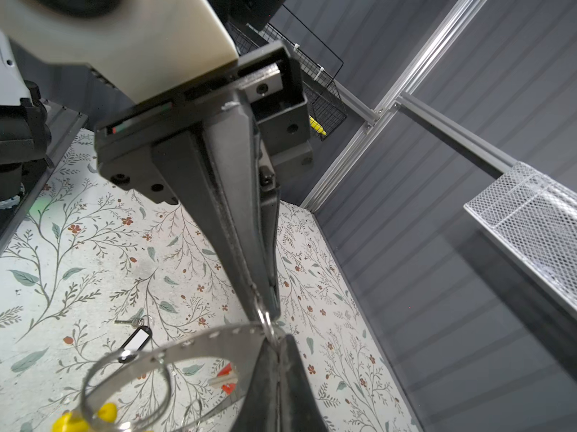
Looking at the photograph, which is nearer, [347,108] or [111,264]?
[111,264]

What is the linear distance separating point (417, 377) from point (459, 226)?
1.111ft

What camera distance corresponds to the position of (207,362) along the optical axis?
35.8 cm

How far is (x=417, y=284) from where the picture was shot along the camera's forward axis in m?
0.62

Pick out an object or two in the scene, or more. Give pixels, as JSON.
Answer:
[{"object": "orange-red tag", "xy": [225, 371]}]

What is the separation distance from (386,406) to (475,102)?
68.5cm

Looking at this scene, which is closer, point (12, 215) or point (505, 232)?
point (12, 215)

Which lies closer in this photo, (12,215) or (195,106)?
(195,106)

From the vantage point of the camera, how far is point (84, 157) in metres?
0.48

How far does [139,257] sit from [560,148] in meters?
0.79

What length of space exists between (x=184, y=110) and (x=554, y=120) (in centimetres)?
69.8

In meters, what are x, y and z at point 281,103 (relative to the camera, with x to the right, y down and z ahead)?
(-0.004, -0.054, 0.123)

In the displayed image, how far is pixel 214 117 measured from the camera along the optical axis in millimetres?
97

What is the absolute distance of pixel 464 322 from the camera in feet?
1.74

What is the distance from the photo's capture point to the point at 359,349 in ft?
1.87

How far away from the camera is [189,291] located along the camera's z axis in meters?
0.42

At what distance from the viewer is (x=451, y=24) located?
0.67 metres

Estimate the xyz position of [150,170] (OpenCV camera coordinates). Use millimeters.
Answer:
(-67, -21, 114)
